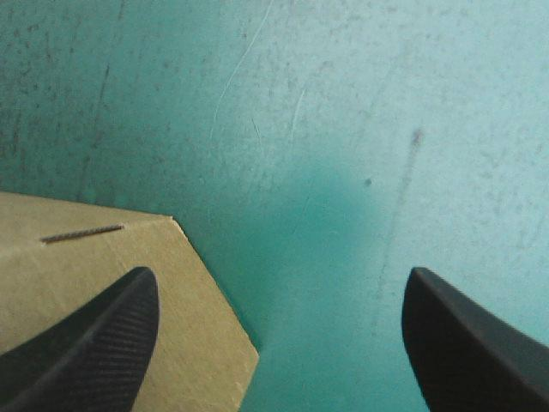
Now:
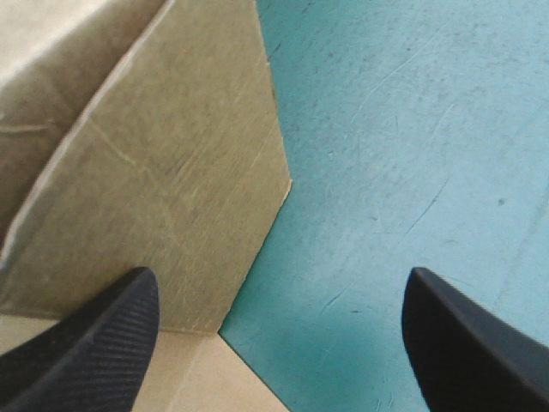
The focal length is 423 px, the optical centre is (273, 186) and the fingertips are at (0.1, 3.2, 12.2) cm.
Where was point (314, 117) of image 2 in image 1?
[172, 142]
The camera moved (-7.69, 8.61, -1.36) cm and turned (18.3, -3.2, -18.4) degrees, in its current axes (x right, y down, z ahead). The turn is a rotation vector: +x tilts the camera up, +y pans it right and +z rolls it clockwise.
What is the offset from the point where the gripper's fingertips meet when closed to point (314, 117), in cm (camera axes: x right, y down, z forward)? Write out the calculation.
Same point in image 1: (172, 142)
Lens distortion: small
Corrected for the turn = (172, 142) rotated by (-18.3, 3.2, 18.4) degrees = (193, 250)
Disparity in y = 250 - 117 = 133 px
Pixels from centre = 250 - 186 = 64 px
Depth = (focal length * move down - pixels from centre * move ahead) / disparity = (423 * 8.61 - 64 * (-1.36)) / 133 = (3642.03 - (-87.04)) / 133 = 3729.07 / 133 = 28.0 cm
Right of the camera = (x - centre x) * depth / focal length = (314 - 273) * 28.0 / 423 = 2.7 cm
Down from the camera = (y - centre y) * depth / focal length = (117 - 186) * 28.0 / 423 = -4.6 cm
From the fingertips = (right, down, depth) - fingertips = (2.7, -4.6, 28.0) - (0.1, 3.2, 12.2) = (2.6, -7.8, 15.8) cm
Between the fingers? no
